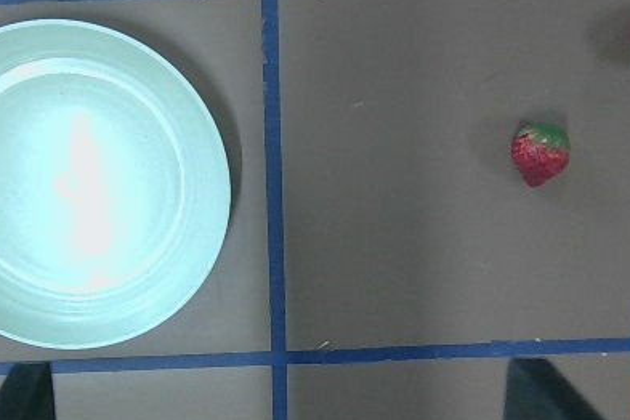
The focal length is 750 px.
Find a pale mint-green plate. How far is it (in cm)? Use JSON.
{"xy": [63, 173], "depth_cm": 45.3}
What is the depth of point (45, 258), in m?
0.466
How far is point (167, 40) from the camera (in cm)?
44.0
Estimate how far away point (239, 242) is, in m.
0.470
